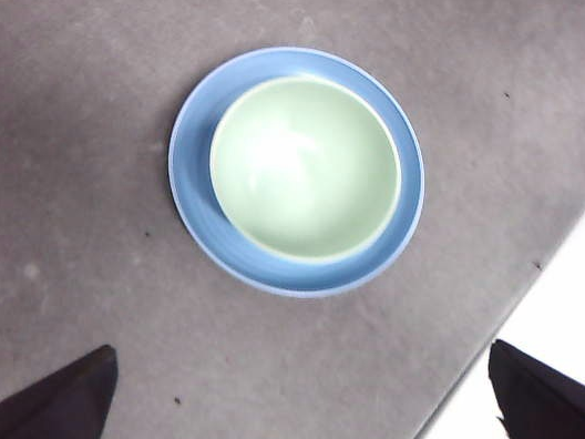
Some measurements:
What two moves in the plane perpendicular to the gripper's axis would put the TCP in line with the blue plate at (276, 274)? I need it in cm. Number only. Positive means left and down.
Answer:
(2, 9)
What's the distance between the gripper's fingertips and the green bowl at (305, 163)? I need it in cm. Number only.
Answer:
29
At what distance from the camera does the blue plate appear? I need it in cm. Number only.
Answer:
38
